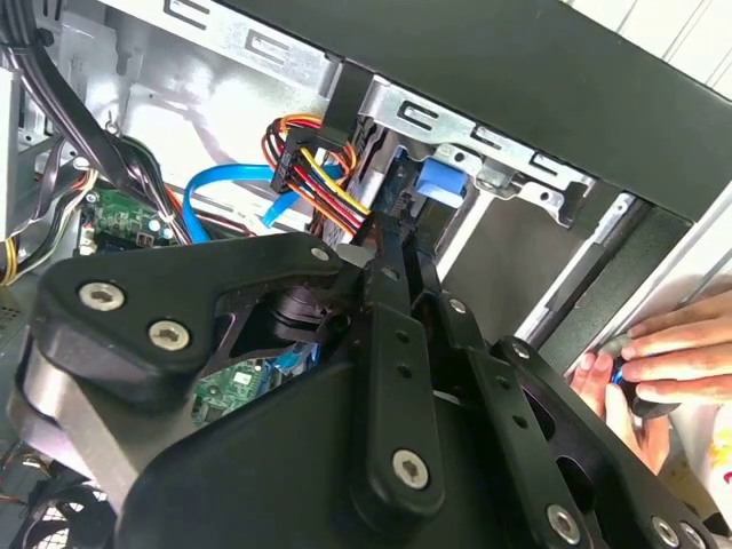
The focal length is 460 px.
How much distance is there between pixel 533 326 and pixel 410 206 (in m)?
0.07

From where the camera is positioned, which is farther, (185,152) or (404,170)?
(185,152)

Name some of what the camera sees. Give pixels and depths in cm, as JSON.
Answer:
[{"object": "case wall", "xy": [515, 69], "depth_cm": 12.7}]

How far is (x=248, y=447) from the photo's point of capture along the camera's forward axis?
0.06 meters

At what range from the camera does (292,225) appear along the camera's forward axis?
31.1 cm

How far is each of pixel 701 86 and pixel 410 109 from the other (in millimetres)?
87

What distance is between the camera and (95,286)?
0.07 metres

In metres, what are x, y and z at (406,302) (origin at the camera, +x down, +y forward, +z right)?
(0.007, 0.111, 0.010)

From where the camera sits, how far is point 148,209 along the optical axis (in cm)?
30.6

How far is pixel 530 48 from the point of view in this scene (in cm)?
12.5

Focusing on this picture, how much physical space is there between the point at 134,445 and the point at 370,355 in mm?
40

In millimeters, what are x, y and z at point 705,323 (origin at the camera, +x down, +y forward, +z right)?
(40, 358, 272)

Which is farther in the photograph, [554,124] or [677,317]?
[677,317]

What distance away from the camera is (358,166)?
210mm

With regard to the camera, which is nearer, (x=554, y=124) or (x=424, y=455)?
(x=424, y=455)

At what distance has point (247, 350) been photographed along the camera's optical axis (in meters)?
0.11

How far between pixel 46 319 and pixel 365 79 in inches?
3.98

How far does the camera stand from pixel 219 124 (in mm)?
297
